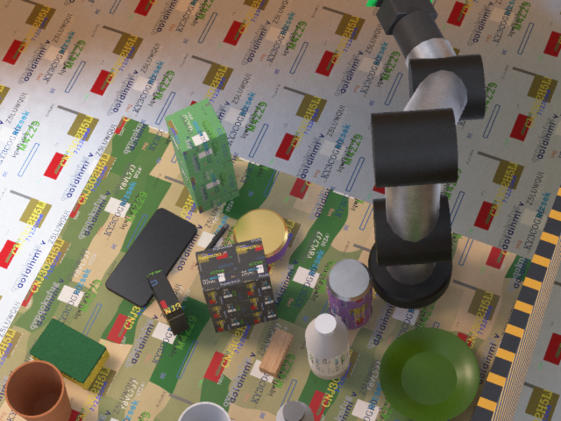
### distance from camera to the plate at (429,374)? Use cm. Round it.
198 cm

### what is distance of point (145,241) to the camera
Use cm. Round it.
210 cm

### What's the camera depth reading for the block at (276,353)? Use cm. Round it.
199 cm

### Camera-to-point (208,396) range? Use cm. Round it.
199 cm

### The can at (265,229) — depth? Use cm. Round it.
207 cm

### I'd like the distance from the camera to the cup at (38,392). Use cm. Round it.
199 cm

### Tell which is farther away: point (159,210) or point (469,125).
point (469,125)

### What's the difference between how far point (249,154) is and how far point (16,391) is from the camera? Use cm. Round it.
118 cm

